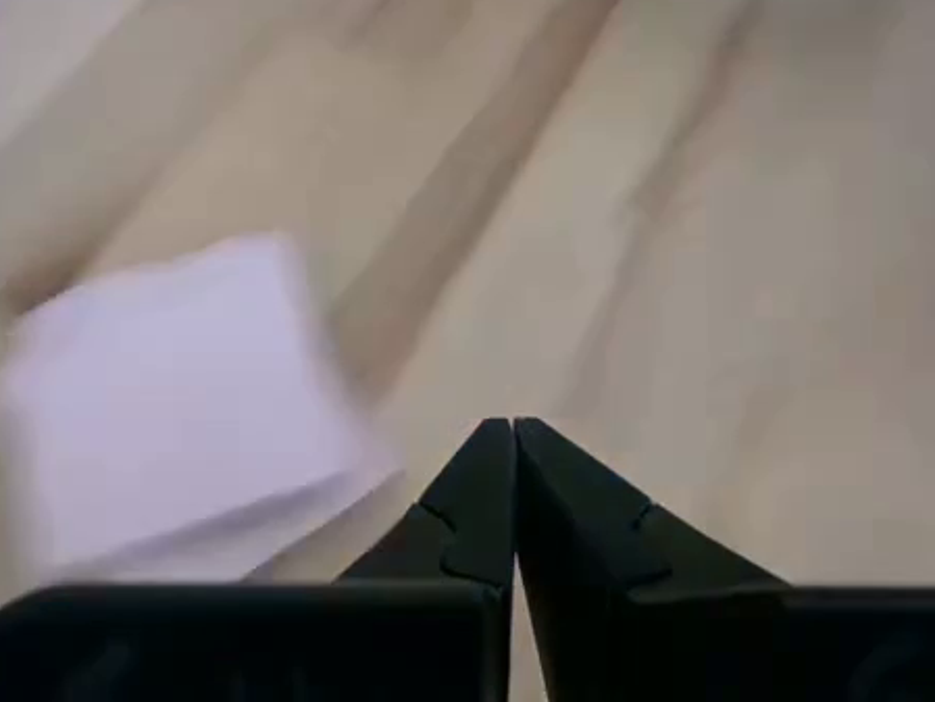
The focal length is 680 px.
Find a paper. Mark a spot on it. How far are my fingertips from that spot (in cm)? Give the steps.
Where the fingertips would meet: at (508, 445), depth ≈ 10.9 cm
Paper: at (196, 448), depth ≈ 18.1 cm
Forward = object depth − fingertip depth = 18.1 − 10.9 = 7.2 cm
Right of the fingertips ≈ -7.6 cm
Down from the fingertips ≈ 1.3 cm
Total distance = √(forward² + right² + down²) = √(7.2² + (-7.6)² + 1.3²) = 10.5 cm
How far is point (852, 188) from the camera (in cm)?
24.2
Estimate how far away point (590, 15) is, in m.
0.255
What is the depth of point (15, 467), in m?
0.179
